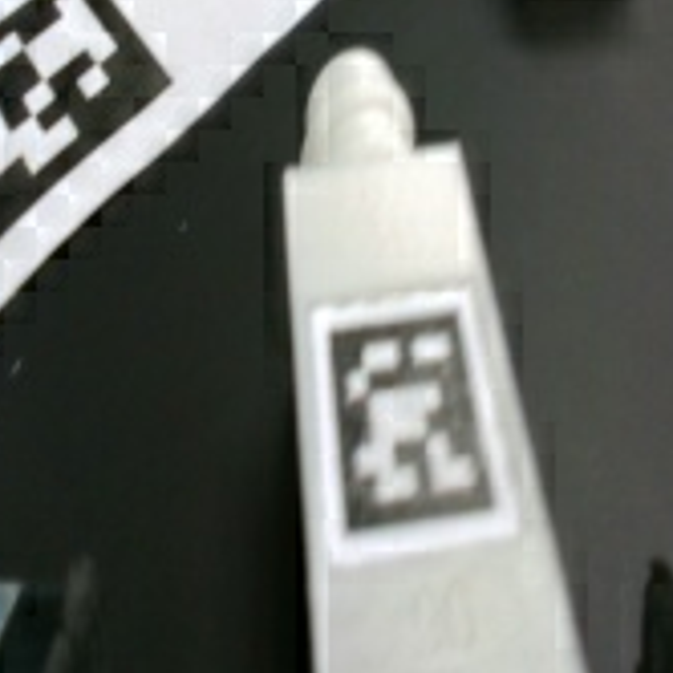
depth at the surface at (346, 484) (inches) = 3.3
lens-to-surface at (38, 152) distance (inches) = 6.2
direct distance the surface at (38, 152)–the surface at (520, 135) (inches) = 4.7
